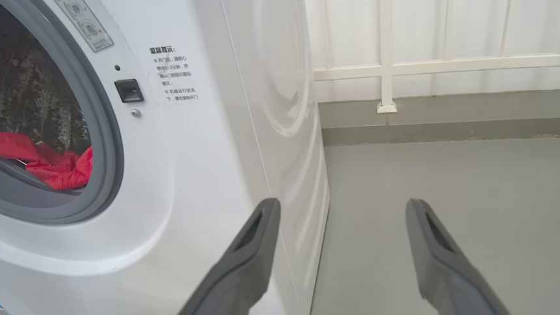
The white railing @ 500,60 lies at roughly 99.7 cm from the camera.
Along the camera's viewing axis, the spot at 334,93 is 126.3 cm out.
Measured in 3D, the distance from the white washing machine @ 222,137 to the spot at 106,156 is 14.8 cm.
